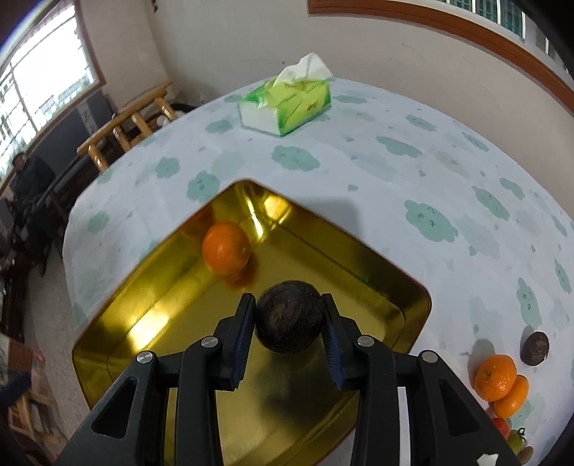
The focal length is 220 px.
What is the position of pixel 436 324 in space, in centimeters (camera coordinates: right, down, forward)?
(12.3, 6.6, 14.1)

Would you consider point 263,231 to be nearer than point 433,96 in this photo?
Yes

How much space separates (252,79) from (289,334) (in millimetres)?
1333

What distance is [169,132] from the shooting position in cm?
38.3

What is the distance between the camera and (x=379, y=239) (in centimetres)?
19.0

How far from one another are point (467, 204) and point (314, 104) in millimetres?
264

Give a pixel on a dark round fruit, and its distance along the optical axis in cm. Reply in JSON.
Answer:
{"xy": [288, 318], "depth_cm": 10.5}

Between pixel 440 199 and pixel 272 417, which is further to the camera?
pixel 440 199

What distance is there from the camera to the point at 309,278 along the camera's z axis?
0.177 m

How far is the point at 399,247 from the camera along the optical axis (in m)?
0.183

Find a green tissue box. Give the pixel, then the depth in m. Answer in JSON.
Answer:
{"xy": [287, 104], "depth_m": 0.270}

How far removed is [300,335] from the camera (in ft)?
0.339

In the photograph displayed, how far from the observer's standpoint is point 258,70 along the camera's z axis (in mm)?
903

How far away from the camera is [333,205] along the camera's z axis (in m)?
0.217

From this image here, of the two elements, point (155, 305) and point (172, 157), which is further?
point (172, 157)

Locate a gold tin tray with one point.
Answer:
(107, 344)

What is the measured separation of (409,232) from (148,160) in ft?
1.391

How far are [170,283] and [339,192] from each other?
19.2cm

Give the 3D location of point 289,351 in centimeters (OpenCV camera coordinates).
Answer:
(0.2, 5.6, 10.6)

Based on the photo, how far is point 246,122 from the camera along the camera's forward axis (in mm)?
320
